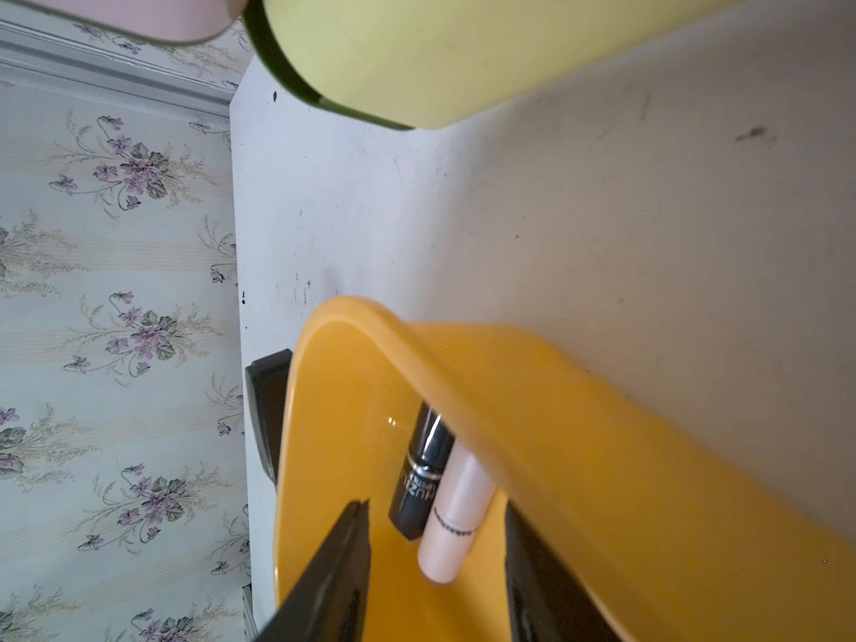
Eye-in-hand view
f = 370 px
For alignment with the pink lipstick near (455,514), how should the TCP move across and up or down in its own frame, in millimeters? right 9 mm, down 31 mm
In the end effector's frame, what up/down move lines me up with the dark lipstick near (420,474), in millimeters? down 28 mm
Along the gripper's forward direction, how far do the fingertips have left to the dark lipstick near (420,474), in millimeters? 38 mm
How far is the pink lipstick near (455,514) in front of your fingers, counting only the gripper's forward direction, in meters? 0.025 m
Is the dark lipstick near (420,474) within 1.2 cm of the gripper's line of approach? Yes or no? no
